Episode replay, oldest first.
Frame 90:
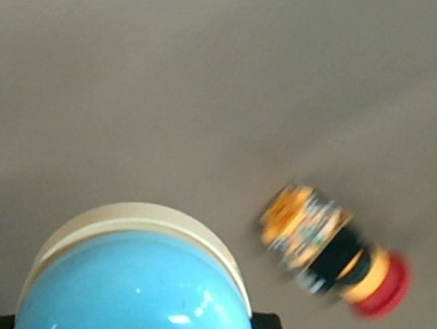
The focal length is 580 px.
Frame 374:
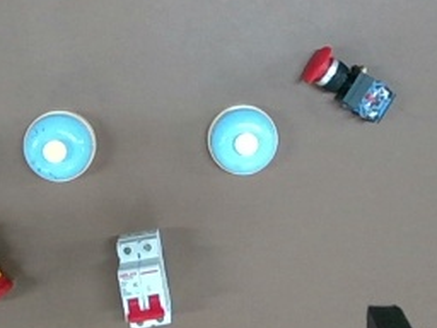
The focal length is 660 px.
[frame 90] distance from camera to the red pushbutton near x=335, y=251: 0.284 metres
